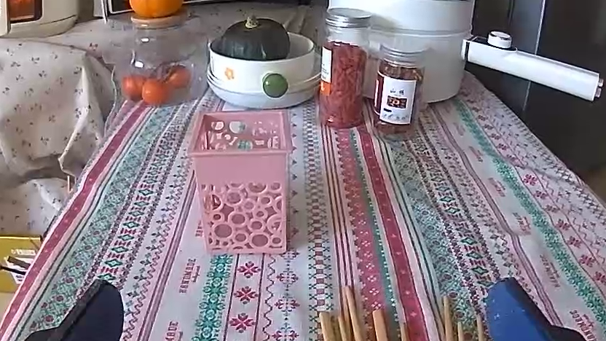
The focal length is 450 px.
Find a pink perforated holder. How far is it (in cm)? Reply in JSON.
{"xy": [240, 153], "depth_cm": 33.4}
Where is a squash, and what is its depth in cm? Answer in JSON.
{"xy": [256, 38], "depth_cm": 62.1}
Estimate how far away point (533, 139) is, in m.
0.59
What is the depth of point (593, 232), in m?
0.40
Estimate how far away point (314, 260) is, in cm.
38.0
